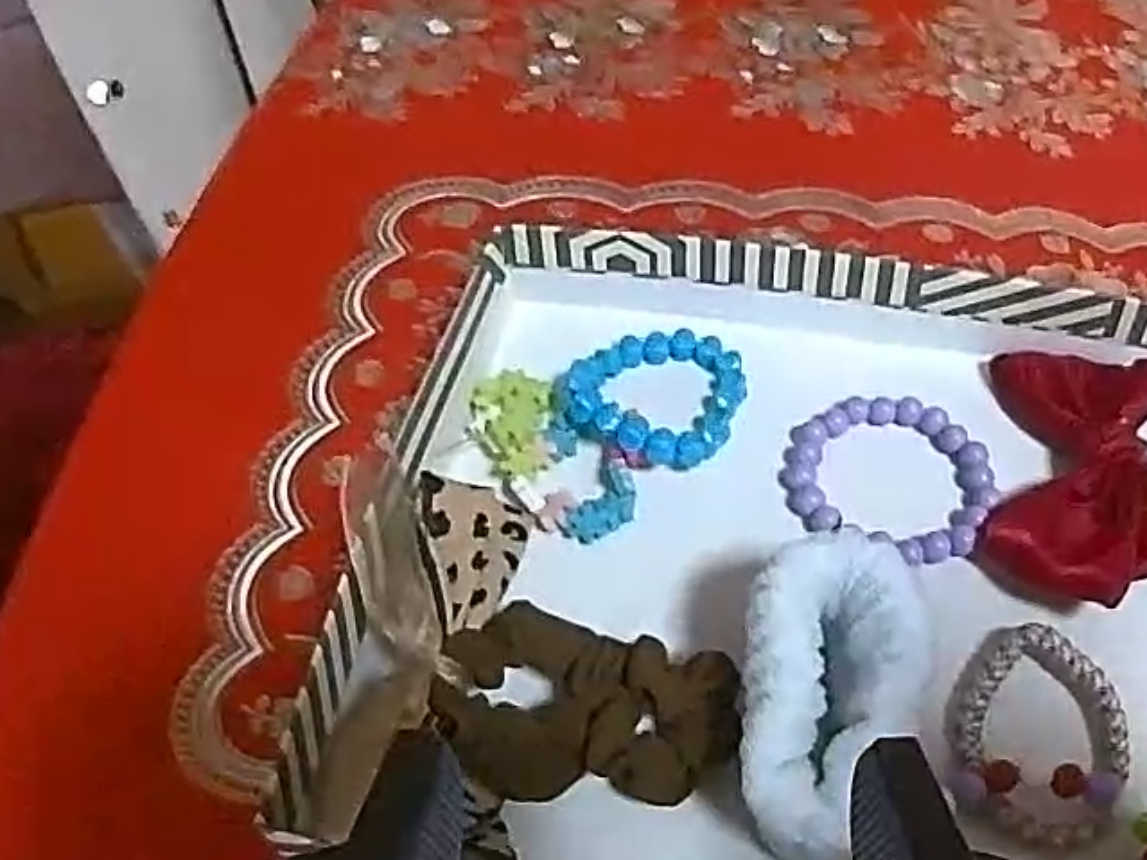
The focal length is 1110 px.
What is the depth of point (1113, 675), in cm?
30.1
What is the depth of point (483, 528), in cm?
30.8
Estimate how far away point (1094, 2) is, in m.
0.564
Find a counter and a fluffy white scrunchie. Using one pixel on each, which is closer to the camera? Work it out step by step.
Counter: at (1025, 122), depth ≈ 48.0 cm
Fluffy white scrunchie: at (828, 697), depth ≈ 26.4 cm
Depths: 26.4 < 48.0
Closer to the camera: fluffy white scrunchie
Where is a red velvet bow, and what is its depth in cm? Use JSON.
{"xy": [1097, 482], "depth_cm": 32.5}
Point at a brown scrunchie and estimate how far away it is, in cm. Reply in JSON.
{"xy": [577, 715], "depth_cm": 28.1}
